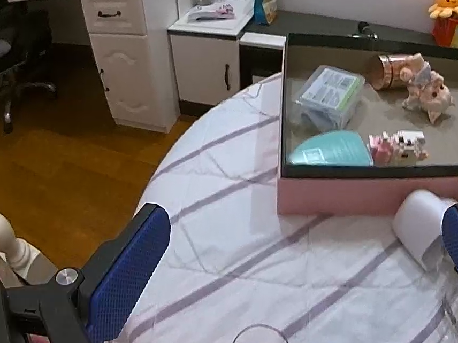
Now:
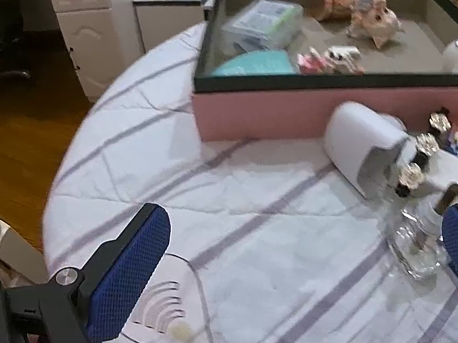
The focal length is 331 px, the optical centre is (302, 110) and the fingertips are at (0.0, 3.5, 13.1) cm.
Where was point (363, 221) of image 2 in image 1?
[425, 293]
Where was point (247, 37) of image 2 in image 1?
[315, 109]
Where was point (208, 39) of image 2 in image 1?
[283, 115]
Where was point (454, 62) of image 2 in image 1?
out of view
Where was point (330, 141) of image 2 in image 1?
[399, 224]
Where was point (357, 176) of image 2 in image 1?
[422, 255]
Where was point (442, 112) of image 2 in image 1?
out of view
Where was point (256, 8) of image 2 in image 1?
[322, 78]
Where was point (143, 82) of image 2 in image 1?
[211, 145]
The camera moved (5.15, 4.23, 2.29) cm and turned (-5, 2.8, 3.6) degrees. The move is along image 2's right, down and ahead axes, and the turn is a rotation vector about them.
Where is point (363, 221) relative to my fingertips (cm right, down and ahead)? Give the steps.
Match in image 1: (425, 293)
Lens distortion: too large to triangulate
Estimated depth: about 20.5 cm
Right of the camera: about 4.0 cm
Down from the camera: about 7.3 cm
From the fingertips = (right, down, depth) - fingertips = (4.0, 7.3, 20.5) - (0.0, 3.5, 13.1) = (4.0, 3.8, 7.4) cm
Would the fingertips close on that exact spot? no
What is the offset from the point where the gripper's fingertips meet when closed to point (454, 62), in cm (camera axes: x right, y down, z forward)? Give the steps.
Match in image 1: out of view, so can't triangulate
Estimated depth: about 29.5 cm
Right of the camera: about 14.7 cm
Down from the camera: about -4.7 cm
From the fingertips = (right, down, depth) - fingertips = (14.7, -4.7, 29.5) - (0.0, 3.5, 13.1) = (14.7, -8.2, 16.4) cm
Would the fingertips close on that exact spot? no
